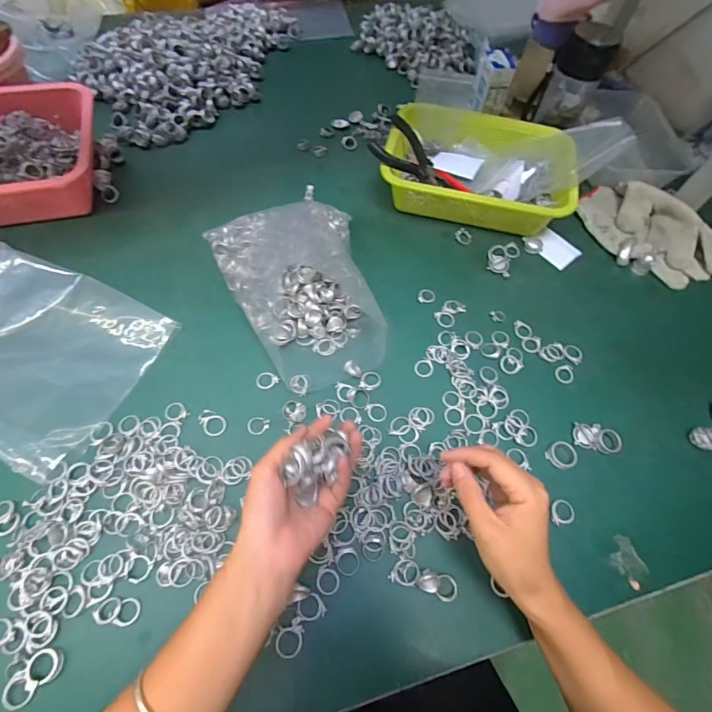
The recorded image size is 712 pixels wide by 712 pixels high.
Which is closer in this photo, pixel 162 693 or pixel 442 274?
pixel 162 693

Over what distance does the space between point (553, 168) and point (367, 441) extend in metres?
0.500

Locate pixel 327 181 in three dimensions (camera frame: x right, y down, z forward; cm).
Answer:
(-4.6, -27.9, 63.3)

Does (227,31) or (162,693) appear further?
(227,31)

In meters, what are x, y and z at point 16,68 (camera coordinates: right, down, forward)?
(-0.514, -0.435, 0.599)

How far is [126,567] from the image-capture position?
36.5 centimetres

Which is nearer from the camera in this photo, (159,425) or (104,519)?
(104,519)

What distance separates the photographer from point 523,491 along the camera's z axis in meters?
0.288

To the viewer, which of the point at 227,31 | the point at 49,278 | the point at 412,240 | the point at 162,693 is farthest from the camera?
the point at 227,31

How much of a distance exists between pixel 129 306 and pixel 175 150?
0.332 meters

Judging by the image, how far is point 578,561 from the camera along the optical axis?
38.4 centimetres

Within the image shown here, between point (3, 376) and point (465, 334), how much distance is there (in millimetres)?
534

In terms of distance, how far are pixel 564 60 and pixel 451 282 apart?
14.40 inches

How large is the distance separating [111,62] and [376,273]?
2.000 feet

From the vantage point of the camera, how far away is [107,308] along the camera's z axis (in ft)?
1.523

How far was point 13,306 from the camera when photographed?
0.441 m

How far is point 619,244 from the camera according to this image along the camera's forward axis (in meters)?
0.580

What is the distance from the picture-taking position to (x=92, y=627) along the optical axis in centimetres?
34.4

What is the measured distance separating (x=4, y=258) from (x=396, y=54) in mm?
772

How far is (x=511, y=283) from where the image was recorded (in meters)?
0.552

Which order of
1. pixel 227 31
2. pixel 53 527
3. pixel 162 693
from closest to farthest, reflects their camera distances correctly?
pixel 162 693
pixel 53 527
pixel 227 31

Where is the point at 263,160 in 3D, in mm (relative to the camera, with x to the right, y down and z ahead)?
(-151, -319, 644)

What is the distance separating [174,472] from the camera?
0.402m
